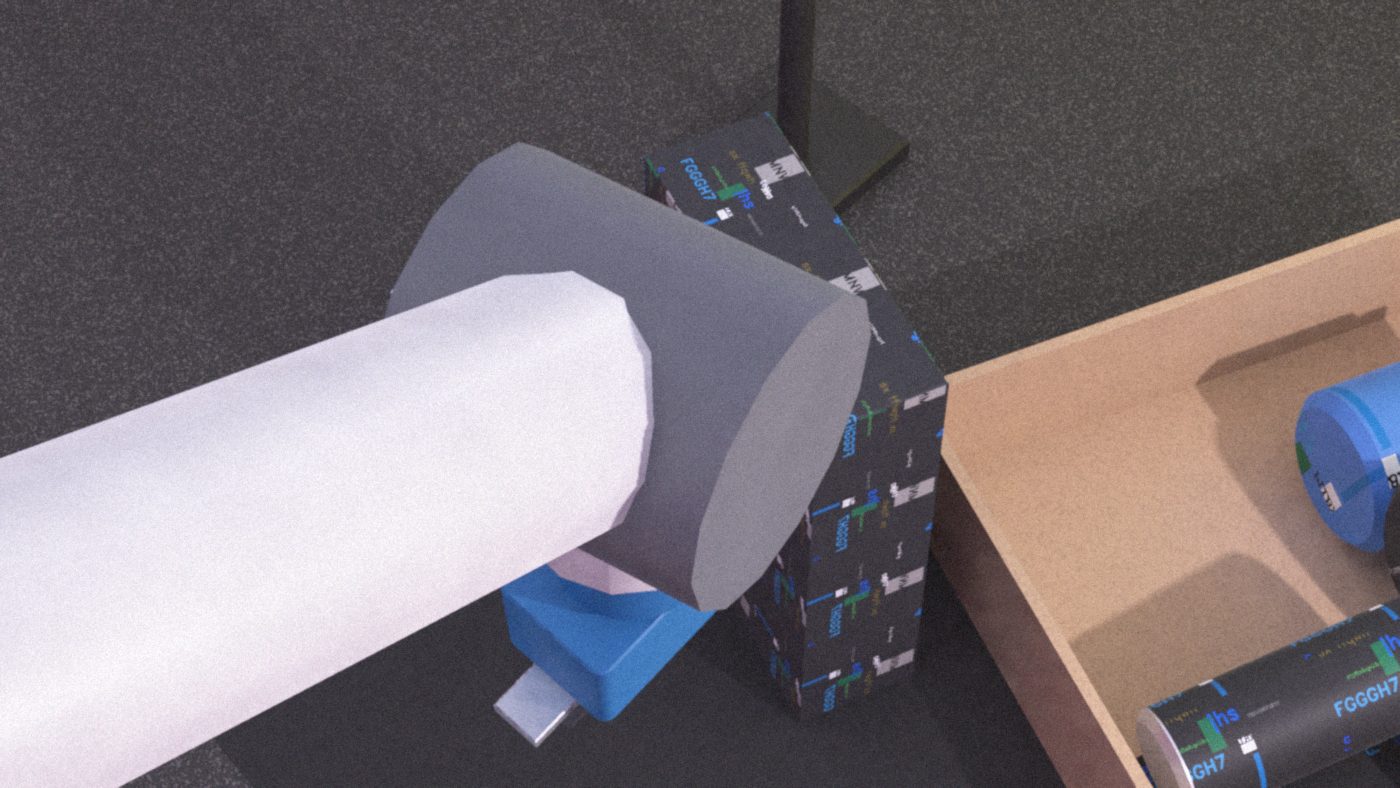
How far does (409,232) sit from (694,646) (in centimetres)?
28.7

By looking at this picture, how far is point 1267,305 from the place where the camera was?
132.9 cm

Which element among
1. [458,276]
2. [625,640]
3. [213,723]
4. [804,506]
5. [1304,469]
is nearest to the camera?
[213,723]

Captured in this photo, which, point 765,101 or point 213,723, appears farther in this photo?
point 765,101

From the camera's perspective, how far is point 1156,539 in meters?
1.305

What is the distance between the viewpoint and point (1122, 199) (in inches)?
56.52

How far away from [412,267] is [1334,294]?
81.3 cm

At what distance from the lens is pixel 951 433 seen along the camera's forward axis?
1.301 metres

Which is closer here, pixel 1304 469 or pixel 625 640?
pixel 625 640

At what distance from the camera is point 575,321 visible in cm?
59.4

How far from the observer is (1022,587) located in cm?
120.4

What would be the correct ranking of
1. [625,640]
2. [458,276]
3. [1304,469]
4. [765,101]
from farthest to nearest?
1. [765,101]
2. [1304,469]
3. [625,640]
4. [458,276]

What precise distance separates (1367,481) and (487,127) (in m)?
0.498

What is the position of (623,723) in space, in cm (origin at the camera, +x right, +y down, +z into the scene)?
(-3.4, 14.8, 124.9)

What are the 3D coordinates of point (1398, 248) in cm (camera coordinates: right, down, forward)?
(33.6, -7.0, 133.8)

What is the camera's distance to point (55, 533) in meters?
0.463

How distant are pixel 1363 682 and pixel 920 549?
0.631 feet

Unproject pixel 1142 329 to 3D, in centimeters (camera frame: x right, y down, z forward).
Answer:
(20.7, -3.0, 129.9)

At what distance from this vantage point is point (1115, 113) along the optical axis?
1.471 metres

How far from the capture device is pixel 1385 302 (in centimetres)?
137.3

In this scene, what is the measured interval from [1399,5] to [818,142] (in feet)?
1.118

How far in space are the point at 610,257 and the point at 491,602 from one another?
2.248 feet
